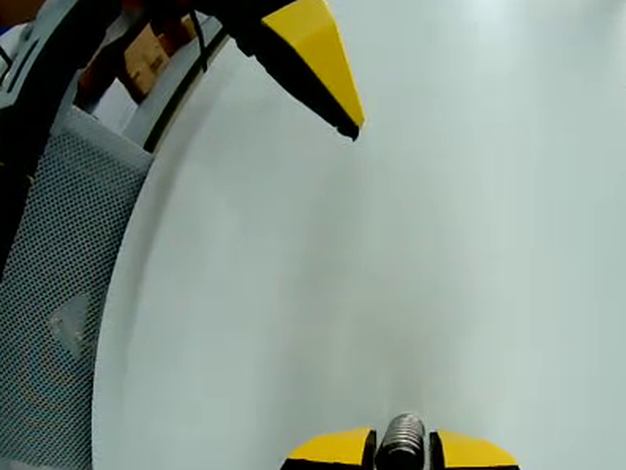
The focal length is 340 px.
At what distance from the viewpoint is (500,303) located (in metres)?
0.139

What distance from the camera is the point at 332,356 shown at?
0.507ft

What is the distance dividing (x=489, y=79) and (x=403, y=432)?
219mm

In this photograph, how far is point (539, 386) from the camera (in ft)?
0.389

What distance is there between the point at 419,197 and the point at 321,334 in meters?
0.088

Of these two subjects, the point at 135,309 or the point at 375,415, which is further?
the point at 135,309

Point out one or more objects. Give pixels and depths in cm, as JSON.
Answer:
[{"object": "pin", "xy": [402, 450], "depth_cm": 8.3}]

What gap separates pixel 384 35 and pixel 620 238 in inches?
8.89

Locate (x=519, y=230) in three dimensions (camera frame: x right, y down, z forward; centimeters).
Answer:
(10.5, -0.5, 14.9)

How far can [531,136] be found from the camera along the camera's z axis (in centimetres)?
16.6

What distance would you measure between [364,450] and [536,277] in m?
0.120

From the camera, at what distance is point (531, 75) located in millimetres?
184

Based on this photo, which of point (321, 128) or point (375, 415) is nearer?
point (375, 415)

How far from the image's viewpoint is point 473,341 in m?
0.137

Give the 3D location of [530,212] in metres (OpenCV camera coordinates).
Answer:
(0.113, -0.014, 0.150)

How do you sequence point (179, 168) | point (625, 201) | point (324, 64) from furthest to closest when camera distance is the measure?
1. point (179, 168)
2. point (625, 201)
3. point (324, 64)

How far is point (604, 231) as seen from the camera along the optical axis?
0.436ft

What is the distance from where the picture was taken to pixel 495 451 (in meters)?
0.069
